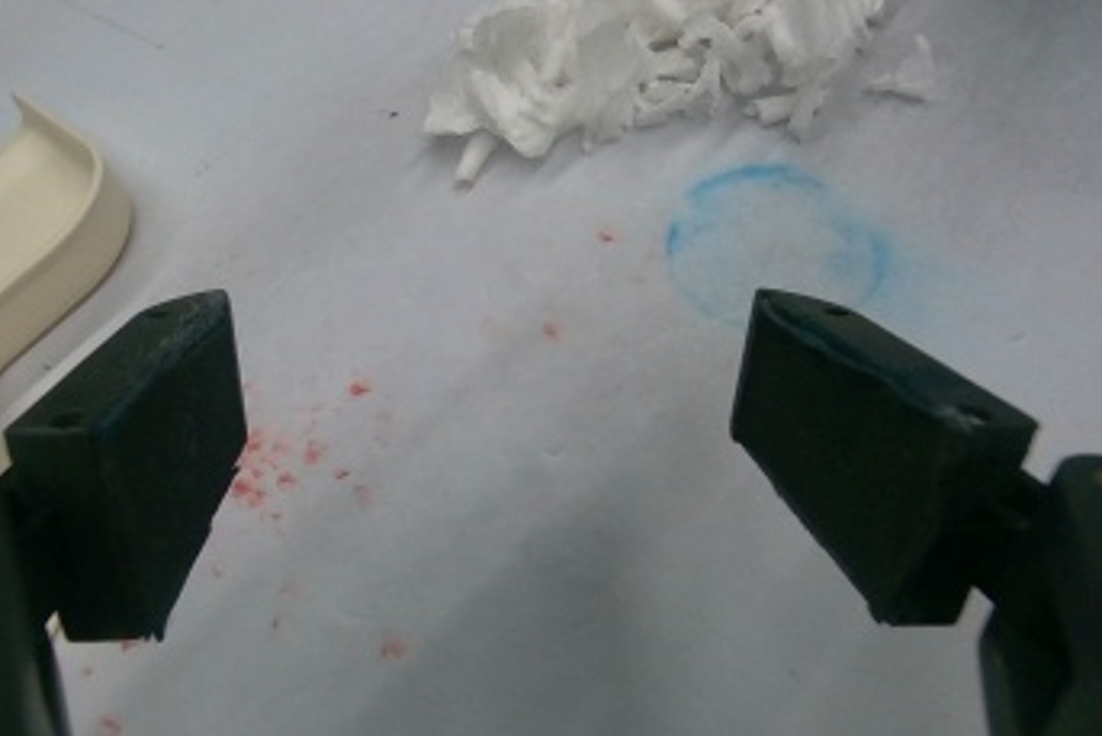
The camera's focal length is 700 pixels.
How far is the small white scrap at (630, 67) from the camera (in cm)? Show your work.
Physical span ≈ 11.8 cm
Edges: (434, 95), (870, 35)
Span in the image = √((870 - 434)² + (95 - 35)²) = 440 px
Depth = focal length · physical span / span in the image = 700 · 11.8 / 440 = 18.8 cm
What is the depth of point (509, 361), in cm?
15.6
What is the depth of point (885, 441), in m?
0.075
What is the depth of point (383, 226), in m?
0.187
